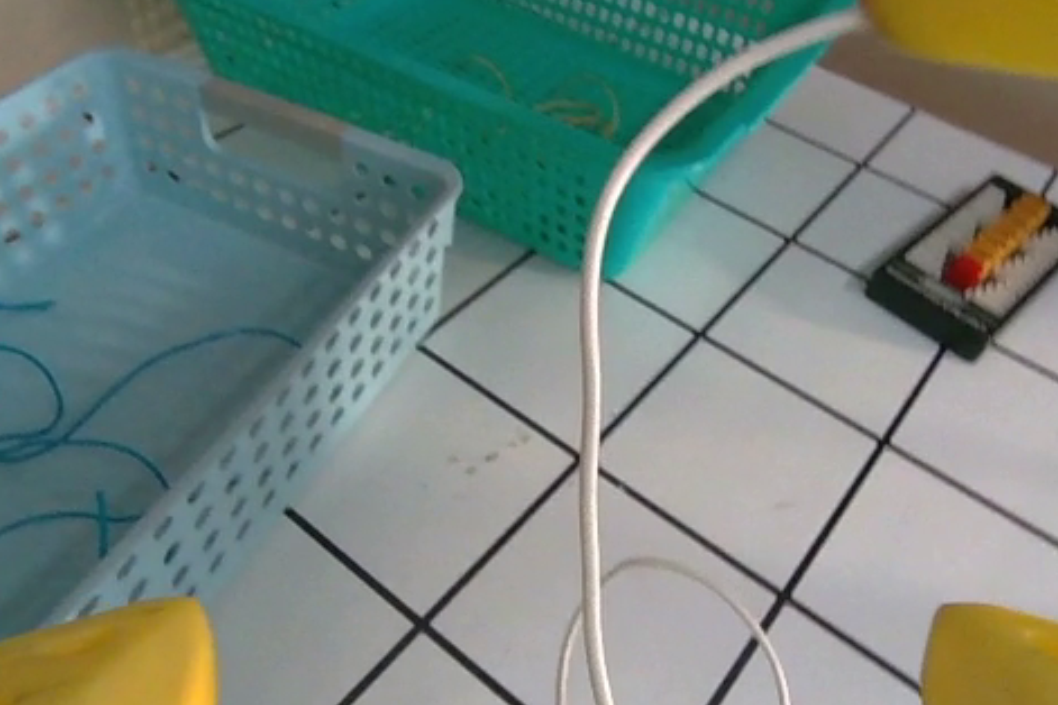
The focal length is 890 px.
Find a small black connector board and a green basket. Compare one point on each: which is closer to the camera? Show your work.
Small black connector board: pixel (976, 263), depth ≈ 46.2 cm
Green basket: pixel (486, 5), depth ≈ 64.4 cm
Comparison: 46.2 < 64.4
Answer: small black connector board
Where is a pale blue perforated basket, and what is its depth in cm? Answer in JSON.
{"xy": [88, 194], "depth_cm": 45.0}
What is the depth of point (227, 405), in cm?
38.4
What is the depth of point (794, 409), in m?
0.417
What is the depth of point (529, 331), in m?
0.437
